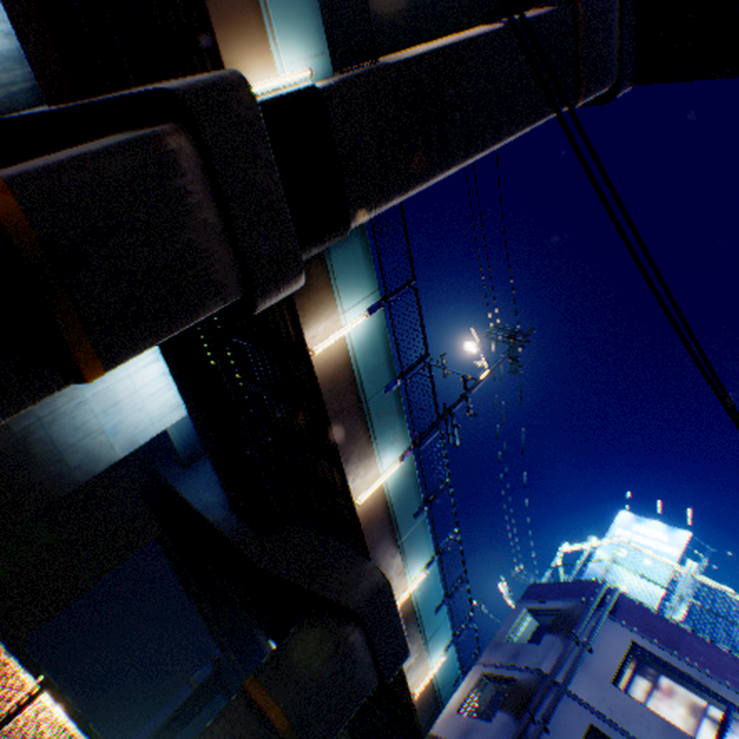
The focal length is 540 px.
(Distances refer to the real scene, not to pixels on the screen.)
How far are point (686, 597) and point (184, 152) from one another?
21.1 metres

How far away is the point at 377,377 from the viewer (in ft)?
47.7

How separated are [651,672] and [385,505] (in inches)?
403

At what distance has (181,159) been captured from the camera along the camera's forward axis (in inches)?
323

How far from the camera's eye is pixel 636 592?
21370 mm

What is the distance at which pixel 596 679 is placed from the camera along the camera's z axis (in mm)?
18082

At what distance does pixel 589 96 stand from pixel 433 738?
22321 millimetres

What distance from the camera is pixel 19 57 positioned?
13.5 meters

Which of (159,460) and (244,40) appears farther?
(159,460)

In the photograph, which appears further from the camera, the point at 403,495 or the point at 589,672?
the point at 589,672

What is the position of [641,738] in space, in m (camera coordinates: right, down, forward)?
(7.59, 10.20, 16.73)

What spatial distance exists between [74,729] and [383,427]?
9.29 metres

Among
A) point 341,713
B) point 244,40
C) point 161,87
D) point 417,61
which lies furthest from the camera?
point 341,713

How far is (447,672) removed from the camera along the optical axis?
23.0m

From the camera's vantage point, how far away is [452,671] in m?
23.3

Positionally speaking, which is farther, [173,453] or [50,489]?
[173,453]

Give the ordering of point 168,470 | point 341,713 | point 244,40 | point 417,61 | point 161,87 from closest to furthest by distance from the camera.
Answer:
point 161,87 < point 244,40 < point 417,61 < point 341,713 < point 168,470

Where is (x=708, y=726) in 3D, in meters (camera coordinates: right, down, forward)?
(9.73, 10.13, 17.21)

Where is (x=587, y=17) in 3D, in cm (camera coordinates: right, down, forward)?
(685, -1117, 1594)

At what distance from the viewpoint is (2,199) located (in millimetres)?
6726

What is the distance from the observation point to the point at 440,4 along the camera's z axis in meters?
22.3

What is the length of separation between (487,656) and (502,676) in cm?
160

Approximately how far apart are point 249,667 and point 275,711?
35017 mm
